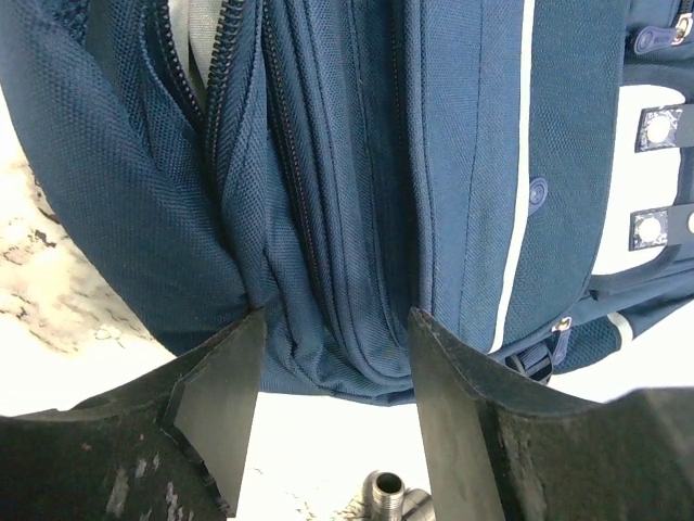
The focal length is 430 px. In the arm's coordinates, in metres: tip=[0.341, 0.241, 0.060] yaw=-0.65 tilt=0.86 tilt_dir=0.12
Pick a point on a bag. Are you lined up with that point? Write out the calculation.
Bag: pixel (336, 167)
Where the gripper would land if lowered vertically: (331, 318)
Error right in the picture ≈ -0.001 m
Error up in the picture ≈ 0.053 m
Picture right, in the arm's axes = (cos(yaw), sin(yaw)) = (cos(-0.65), sin(-0.65)) = (0.796, -0.605)
Picture up, in the arm's axes = (-sin(yaw), cos(yaw)) = (0.605, 0.796)
Move = error right * picture right + error up * picture up = -0.001 * (0.796, -0.605) + 0.053 * (0.605, 0.796) = (0.031, 0.043) m
New position = tip + move = (0.341, 0.241) + (0.031, 0.043) = (0.372, 0.284) m
Length of the move = sqrt(0.031^2 + 0.043^2) = 0.053 m
Lined up (within 0.02 m)? 0.053 >= 0.02, so no
